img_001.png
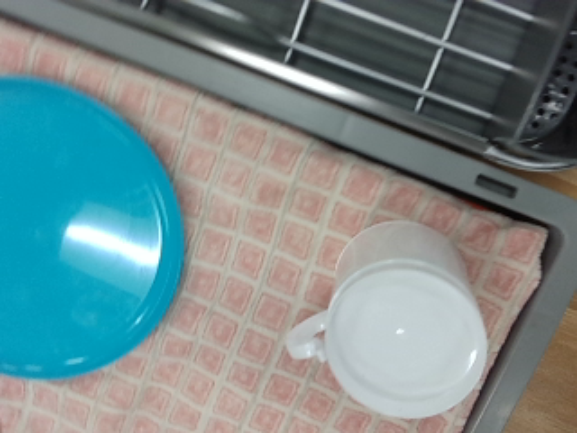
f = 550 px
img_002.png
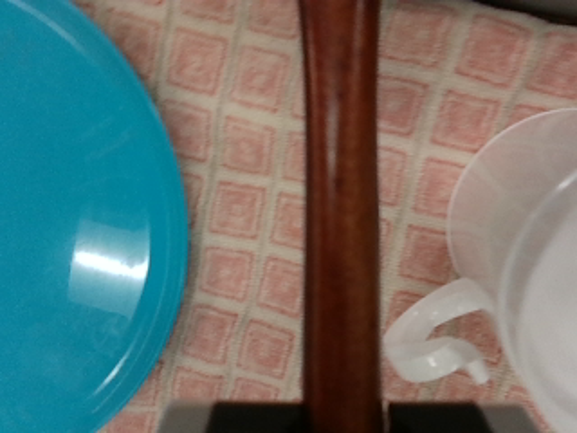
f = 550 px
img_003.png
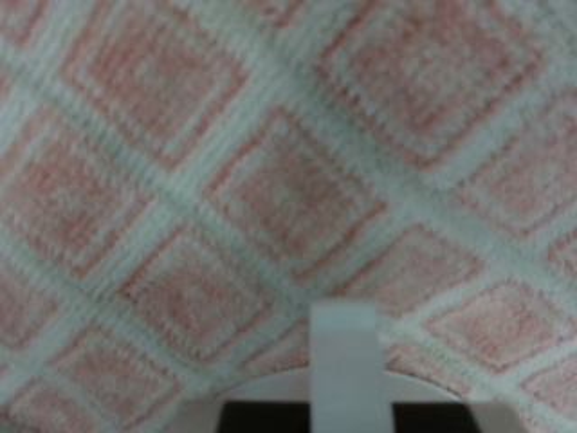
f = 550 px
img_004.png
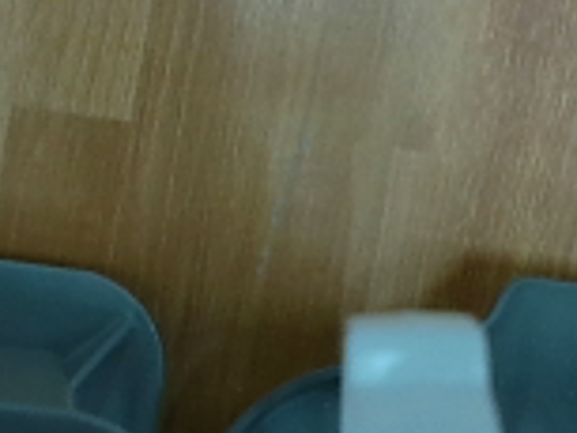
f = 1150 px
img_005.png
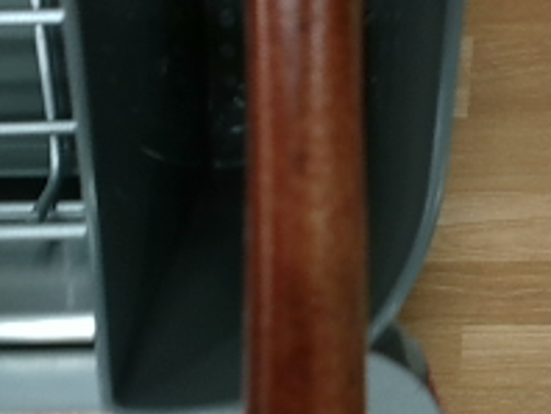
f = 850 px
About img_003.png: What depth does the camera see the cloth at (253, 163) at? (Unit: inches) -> About 2.7 inches.
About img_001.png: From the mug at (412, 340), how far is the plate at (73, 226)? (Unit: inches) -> I get 7.7 inches.
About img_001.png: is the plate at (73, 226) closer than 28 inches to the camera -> Yes.
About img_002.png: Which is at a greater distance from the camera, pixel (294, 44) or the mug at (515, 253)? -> Looks like pixel (294, 44).
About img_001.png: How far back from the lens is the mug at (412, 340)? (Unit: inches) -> Close to 9.2 inches.
